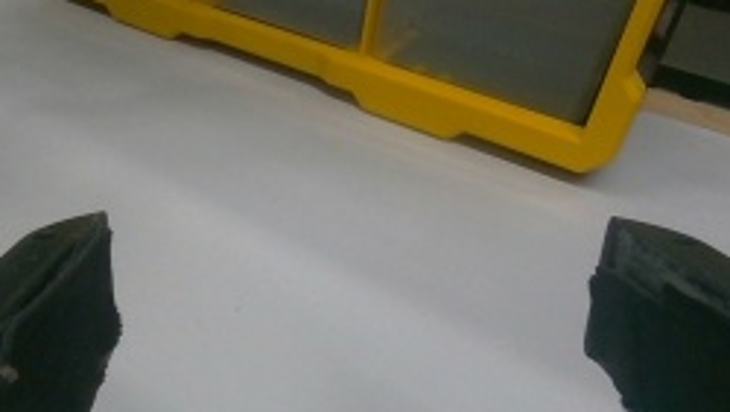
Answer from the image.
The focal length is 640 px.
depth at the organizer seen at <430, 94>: 13in.
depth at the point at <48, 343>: 3in.
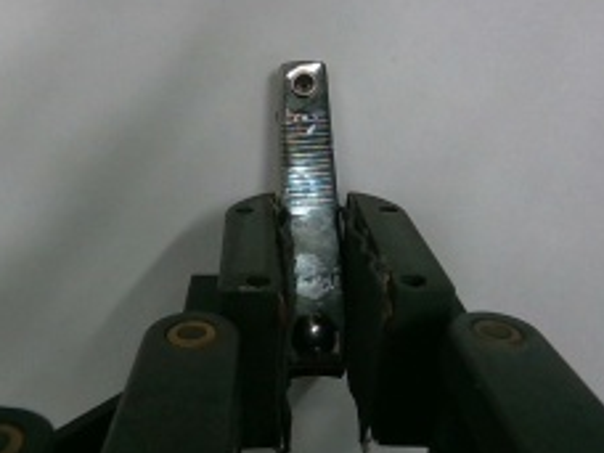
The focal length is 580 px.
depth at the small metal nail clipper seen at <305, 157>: 4in.
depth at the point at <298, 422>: 4in.
